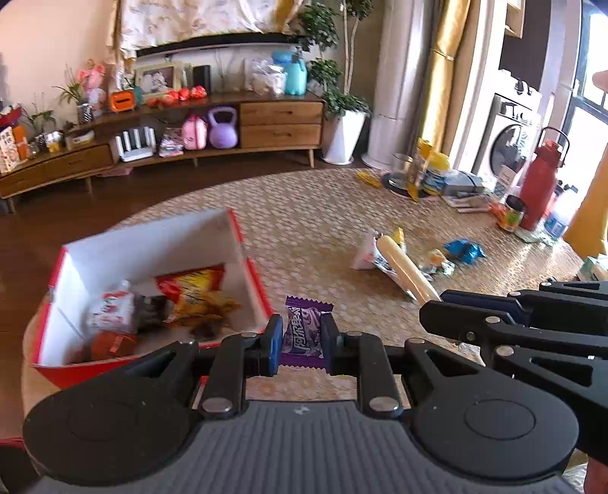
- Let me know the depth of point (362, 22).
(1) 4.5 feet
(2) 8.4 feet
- 1
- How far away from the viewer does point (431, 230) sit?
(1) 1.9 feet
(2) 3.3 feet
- 1
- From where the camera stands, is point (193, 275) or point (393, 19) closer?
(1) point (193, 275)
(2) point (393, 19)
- 1
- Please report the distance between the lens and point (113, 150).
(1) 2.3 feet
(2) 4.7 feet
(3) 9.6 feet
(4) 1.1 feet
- 2
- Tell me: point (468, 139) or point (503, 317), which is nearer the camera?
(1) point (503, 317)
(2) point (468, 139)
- 1
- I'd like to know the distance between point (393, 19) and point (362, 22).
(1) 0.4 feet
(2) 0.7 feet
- 2
